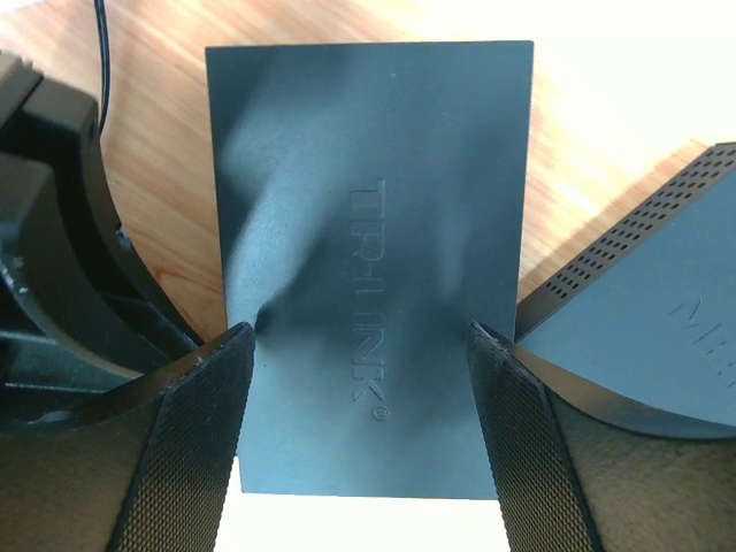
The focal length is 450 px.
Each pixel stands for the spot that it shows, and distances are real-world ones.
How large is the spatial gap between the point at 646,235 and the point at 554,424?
0.09 meters

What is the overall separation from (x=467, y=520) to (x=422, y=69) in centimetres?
18.5

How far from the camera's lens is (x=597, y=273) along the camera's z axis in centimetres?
14.7

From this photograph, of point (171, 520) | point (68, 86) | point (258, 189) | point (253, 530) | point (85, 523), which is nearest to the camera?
point (85, 523)

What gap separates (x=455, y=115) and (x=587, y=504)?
0.11 metres

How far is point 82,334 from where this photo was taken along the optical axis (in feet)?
0.34

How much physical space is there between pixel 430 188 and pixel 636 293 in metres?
0.08

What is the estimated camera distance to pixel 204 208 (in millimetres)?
171

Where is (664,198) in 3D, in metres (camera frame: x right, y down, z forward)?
(0.104, -0.026, 0.152)

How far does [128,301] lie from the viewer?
0.14 metres

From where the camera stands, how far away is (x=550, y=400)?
8.6cm

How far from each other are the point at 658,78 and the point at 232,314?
16.8 centimetres

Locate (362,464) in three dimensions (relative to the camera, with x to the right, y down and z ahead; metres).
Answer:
(0.000, 0.070, 0.163)

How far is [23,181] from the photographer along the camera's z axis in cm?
8.1

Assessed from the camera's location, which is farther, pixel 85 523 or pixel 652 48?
pixel 652 48

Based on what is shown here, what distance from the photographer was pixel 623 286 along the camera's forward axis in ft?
0.48

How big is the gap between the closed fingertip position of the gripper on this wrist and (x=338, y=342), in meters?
0.009

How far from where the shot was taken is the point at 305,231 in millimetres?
145

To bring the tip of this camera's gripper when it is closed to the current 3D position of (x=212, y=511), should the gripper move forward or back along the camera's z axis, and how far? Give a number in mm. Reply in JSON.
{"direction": "back", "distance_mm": 39}

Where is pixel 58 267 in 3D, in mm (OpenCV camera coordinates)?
(-64, -1, 93)

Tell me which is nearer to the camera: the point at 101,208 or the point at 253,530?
the point at 101,208

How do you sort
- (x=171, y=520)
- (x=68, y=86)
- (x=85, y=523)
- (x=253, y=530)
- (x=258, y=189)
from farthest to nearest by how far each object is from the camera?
(x=253, y=530), (x=258, y=189), (x=68, y=86), (x=171, y=520), (x=85, y=523)

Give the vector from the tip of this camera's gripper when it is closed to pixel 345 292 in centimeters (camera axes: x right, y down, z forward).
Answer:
(-0.5, -1.4, 0.1)

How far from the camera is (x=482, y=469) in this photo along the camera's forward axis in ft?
0.53

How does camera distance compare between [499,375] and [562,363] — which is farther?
[562,363]

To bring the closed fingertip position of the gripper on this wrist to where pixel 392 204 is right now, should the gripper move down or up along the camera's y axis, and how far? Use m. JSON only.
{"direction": "up", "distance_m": 0.043}

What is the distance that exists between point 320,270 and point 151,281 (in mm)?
55
